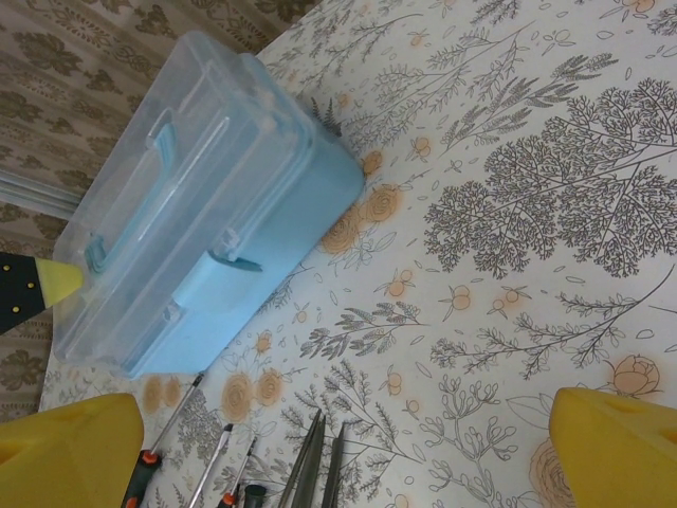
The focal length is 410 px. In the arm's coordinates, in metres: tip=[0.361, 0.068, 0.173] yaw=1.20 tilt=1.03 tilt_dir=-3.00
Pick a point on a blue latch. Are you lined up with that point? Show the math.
Blue latch: at (213, 277)
Where the gripper would land, going straight down: (545, 416)
Error right in the picture ≈ -0.183 m
Error up in the picture ≈ 0.098 m
Picture right, in the arm's axes = (cos(yaw), sin(yaw)) = (cos(1.20), sin(1.20)) = (0.362, 0.932)
Picture up, in the arm's axes = (-sin(yaw), cos(yaw)) = (-0.932, 0.362)
Move = error right × picture right + error up × picture up = -0.183 × (0.362, 0.932) + 0.098 × (-0.932, 0.362) = (-0.158, -0.135) m
New position = tip + move = (0.361, 0.068) + (-0.158, -0.135) = (0.203, -0.067) m
Length of the move = √((-0.158)² + (-0.135)²) = 0.208 m
Lined up (within 0.02 m)? 0.208 ≥ 0.02, so no
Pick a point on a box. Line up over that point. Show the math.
Box: at (202, 202)
Where the gripper would land, going straight down: (545, 416)
Error right in the picture ≈ -0.158 m
Error up in the picture ≈ 0.136 m
Picture right, in the arm's axes = (cos(yaw), sin(yaw)) = (cos(1.20), sin(1.20)) = (0.362, 0.932)
Picture up, in the arm's axes = (-sin(yaw), cos(yaw)) = (-0.932, 0.362)
Move = error right × picture right + error up × picture up = -0.158 × (0.362, 0.932) + 0.136 × (-0.932, 0.362) = (-0.184, -0.098) m
New position = tip + move = (0.361, 0.068) + (-0.184, -0.098) = (0.177, -0.030) m
Length of the move = √((-0.184)² + (-0.098)²) = 0.208 m
Lined up to begin with (within 0.02 m)? 0.208 ≥ 0.02, so no
